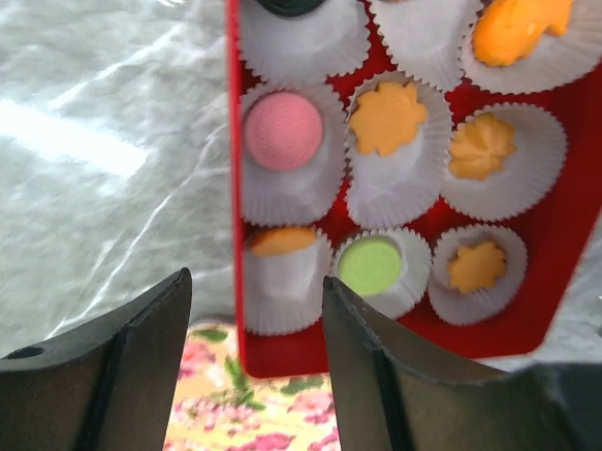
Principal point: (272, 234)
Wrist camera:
Input: Could you work out the 3D offset from the gripper's fingertips to the golden embossed cookie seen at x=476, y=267? Three numbers please, in centimetres, along the camera axes: x forward, y right, z up.
Output: (13.0, 14.8, -0.5)
